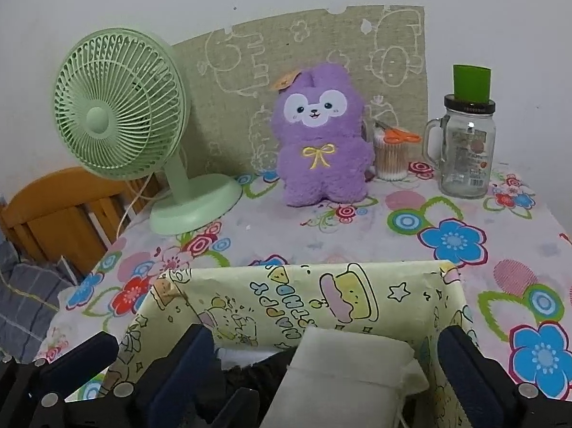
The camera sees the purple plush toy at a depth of 37.4 centimeters.
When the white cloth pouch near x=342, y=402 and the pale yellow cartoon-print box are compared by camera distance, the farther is the pale yellow cartoon-print box.
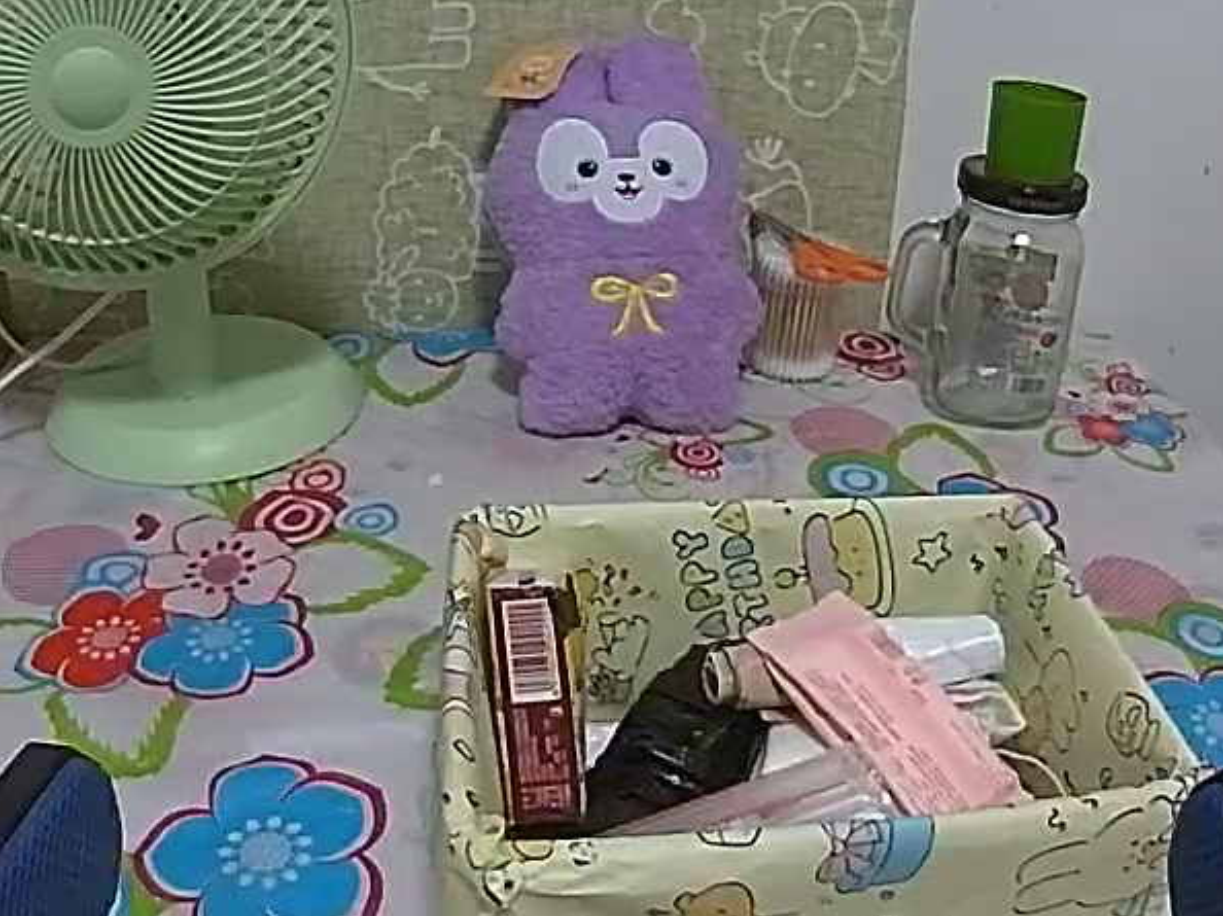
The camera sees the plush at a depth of 63.9 centimeters.
